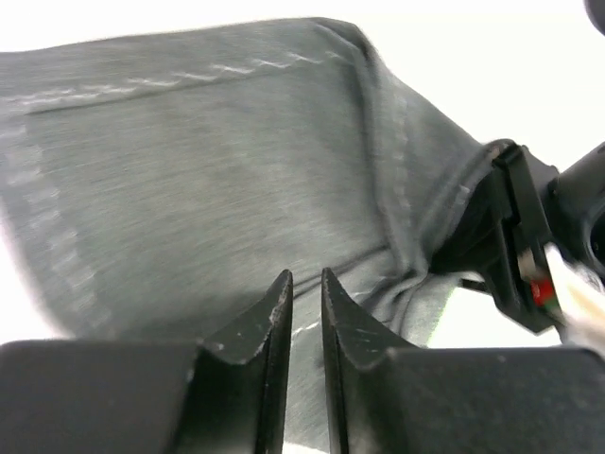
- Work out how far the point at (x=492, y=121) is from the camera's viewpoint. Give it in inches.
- 11.5in, roughly.
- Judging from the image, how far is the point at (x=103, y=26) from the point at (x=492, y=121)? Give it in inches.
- Somewhere around 10.8in.
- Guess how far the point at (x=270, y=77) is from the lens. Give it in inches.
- Looks like 9.0in.
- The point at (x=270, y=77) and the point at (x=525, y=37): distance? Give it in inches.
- They're about 8.8in apart.
